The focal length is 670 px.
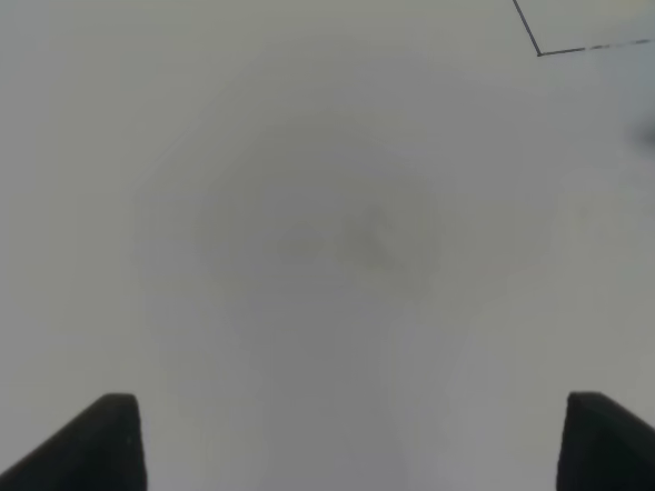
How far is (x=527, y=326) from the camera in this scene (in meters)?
0.382

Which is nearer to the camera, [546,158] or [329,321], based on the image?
[329,321]

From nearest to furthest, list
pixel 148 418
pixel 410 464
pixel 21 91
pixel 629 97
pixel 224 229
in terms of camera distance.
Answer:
pixel 410 464, pixel 148 418, pixel 224 229, pixel 629 97, pixel 21 91

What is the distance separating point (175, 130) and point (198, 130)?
17mm

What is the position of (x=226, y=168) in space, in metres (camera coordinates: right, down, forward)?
(-0.069, -0.053, 0.464)

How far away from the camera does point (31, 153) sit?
1.586 feet

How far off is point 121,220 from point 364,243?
160 mm

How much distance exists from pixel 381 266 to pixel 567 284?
10.8 centimetres

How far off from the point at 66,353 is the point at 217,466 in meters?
0.115

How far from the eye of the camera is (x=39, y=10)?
1.895 feet

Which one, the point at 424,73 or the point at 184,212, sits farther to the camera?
the point at 424,73

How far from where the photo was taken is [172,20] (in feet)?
1.831

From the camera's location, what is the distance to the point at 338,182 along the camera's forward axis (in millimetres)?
450

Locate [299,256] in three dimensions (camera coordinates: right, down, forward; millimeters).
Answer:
(-17, 7, 420)

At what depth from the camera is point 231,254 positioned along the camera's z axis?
0.424 m

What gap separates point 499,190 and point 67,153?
30.0cm

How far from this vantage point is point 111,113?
0.501 metres

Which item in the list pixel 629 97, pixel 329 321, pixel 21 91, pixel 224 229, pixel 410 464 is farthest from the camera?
pixel 21 91

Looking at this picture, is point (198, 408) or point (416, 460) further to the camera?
point (198, 408)

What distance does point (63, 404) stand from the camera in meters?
0.375

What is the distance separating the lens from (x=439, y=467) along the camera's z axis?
1.121ft

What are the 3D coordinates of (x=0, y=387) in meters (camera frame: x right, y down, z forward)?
(-0.183, 0.079, 0.383)

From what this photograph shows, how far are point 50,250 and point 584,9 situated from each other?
431mm
